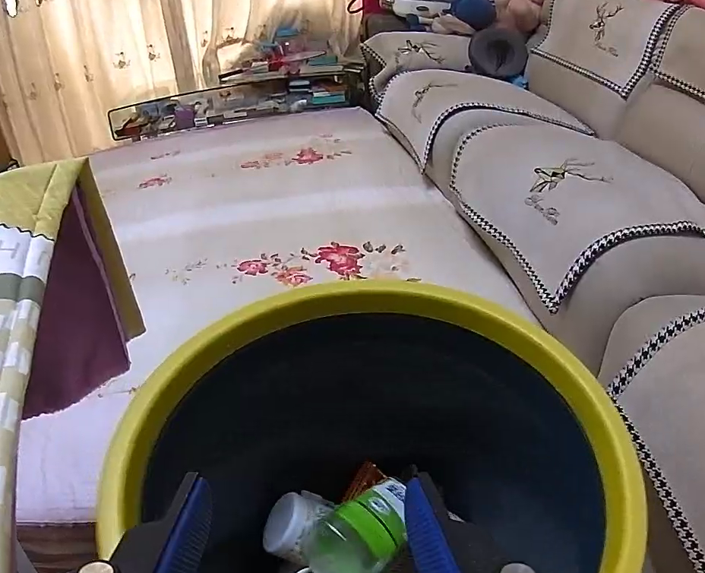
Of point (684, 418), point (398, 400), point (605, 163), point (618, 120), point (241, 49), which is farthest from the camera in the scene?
point (241, 49)

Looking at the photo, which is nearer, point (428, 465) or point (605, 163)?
point (428, 465)

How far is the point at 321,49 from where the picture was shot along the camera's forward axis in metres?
2.419

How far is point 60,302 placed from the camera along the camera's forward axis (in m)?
0.430

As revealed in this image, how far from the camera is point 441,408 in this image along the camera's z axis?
0.284 metres

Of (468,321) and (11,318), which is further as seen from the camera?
(468,321)

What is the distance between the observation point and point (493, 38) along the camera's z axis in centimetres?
171.5

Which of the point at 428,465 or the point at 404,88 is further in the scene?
the point at 404,88

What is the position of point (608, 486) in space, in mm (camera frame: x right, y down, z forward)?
(117, 82, 171)

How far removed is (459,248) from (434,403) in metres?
0.972

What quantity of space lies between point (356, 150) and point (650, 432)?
1503 mm

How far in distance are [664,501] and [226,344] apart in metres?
0.609

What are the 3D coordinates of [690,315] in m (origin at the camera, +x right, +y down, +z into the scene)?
(0.512, 0.017, 0.570)

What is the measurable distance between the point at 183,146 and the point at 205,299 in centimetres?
123.9

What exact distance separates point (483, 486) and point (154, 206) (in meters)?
1.491

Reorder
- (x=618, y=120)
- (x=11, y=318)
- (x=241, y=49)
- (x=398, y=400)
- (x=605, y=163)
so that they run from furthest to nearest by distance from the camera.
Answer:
(x=241, y=49) > (x=618, y=120) > (x=605, y=163) > (x=398, y=400) > (x=11, y=318)

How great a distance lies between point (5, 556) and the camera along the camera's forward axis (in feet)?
0.325

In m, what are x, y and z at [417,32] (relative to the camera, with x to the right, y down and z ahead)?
(0.302, -1.122, 1.822)

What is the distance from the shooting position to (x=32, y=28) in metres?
1.914

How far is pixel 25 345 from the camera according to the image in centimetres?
18.2

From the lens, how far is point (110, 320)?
19.62 inches

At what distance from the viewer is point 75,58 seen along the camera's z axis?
2.144m

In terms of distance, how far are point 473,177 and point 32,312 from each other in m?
1.088
